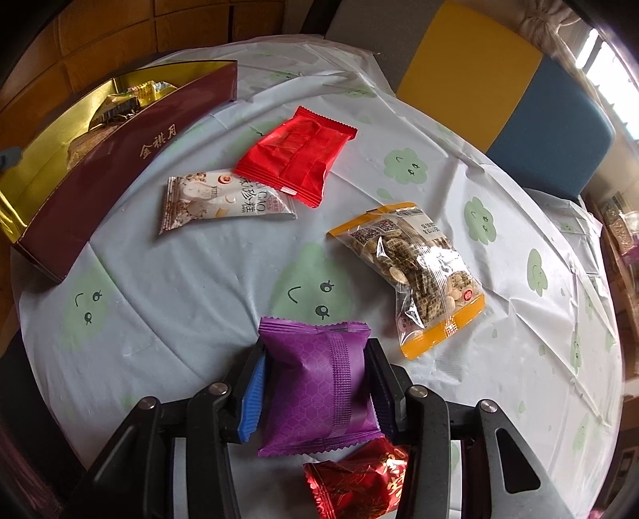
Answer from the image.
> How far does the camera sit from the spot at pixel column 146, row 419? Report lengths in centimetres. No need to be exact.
5
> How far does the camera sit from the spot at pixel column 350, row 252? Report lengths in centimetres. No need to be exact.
15
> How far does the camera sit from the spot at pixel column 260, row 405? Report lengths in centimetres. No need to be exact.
9
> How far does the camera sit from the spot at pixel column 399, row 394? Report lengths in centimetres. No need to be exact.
8
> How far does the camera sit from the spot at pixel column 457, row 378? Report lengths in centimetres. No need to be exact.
13
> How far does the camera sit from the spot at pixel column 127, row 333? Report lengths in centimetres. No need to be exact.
11
